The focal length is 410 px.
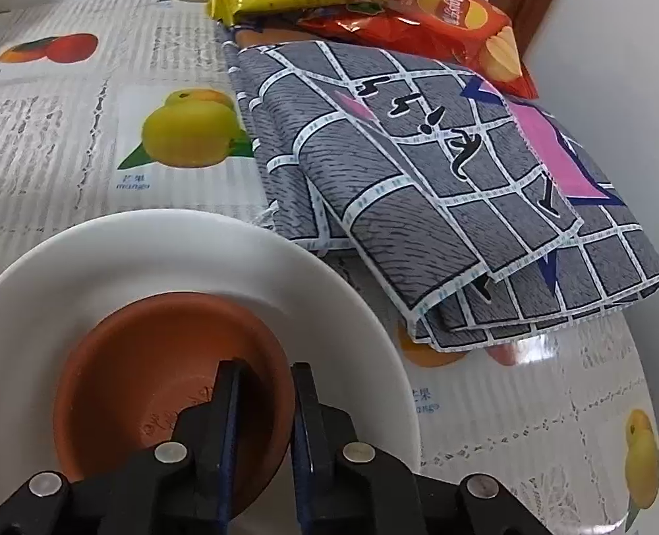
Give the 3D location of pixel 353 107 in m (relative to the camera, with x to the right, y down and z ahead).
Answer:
(0.014, -0.080, 0.193)

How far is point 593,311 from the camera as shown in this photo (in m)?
0.21

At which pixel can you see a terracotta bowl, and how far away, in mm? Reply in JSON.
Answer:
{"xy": [161, 389], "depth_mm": 117}

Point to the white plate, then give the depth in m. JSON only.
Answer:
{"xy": [174, 257], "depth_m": 0.109}

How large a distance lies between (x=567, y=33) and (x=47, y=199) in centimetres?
54.0

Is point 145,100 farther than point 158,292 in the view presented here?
Yes

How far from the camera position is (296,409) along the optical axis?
9.7cm

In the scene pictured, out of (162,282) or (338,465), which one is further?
(162,282)

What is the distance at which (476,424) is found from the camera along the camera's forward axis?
16.5 cm

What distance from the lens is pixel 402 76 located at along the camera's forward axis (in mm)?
219

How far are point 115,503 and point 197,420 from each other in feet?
0.12

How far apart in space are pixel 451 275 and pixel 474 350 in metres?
0.08

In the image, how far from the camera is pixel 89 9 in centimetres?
26.9

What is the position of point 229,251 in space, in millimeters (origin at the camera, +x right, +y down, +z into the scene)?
(-28, -5, 112)

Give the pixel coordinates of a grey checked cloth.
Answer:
(437,191)

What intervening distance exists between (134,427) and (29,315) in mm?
49

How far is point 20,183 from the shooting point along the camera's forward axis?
158 mm

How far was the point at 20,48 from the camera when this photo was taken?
21.6 centimetres

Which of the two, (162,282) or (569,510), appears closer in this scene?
(162,282)

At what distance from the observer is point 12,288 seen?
0.266 feet
